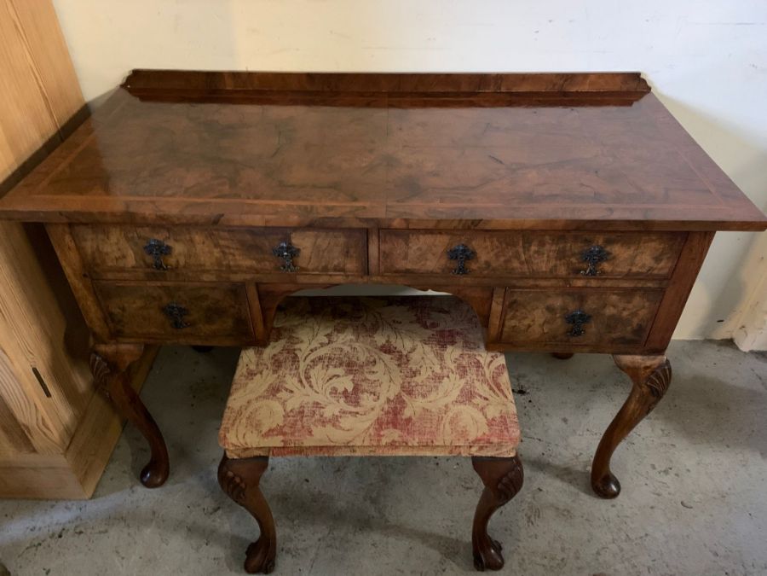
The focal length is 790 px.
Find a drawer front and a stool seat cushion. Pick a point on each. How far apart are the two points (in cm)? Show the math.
Drawer front: pixel (528, 253), depth ≈ 129.5 cm
Stool seat cushion: pixel (372, 383), depth ≈ 143.8 cm
Offset across the image ≈ 34.5 cm
Depth offset = 143.8 - 129.5 = 14.3 cm
Straight-line distance = sqrt(offset across the image^2 + depth offset^2) = sqrt(34.5^2 + 14.3^2) = 37.3 cm
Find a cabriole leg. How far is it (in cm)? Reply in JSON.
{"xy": [629, 415], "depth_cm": 153.7}
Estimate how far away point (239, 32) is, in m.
1.56
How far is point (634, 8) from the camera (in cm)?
153.7
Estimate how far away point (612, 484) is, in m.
1.71
